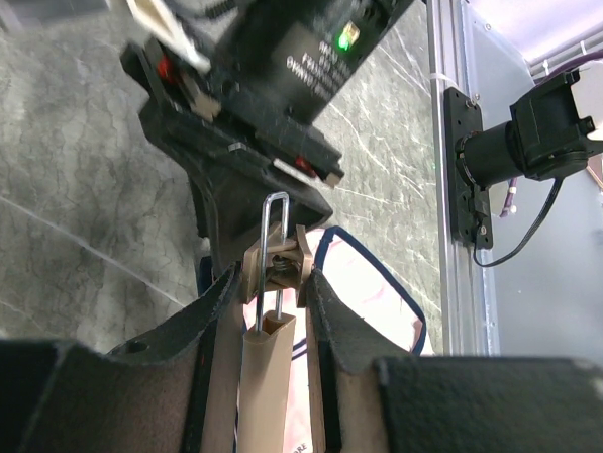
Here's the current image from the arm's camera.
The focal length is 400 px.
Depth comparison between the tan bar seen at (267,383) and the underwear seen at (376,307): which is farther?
The underwear is further.
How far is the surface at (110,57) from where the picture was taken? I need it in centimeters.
Estimated at 25.6 cm.
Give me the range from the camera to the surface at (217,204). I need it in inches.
Estimated at 6.8 in.
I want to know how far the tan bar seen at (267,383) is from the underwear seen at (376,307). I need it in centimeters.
Roughly 21.3 cm.
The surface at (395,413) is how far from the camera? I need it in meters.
0.034 m from the camera.
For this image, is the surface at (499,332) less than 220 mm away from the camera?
No.
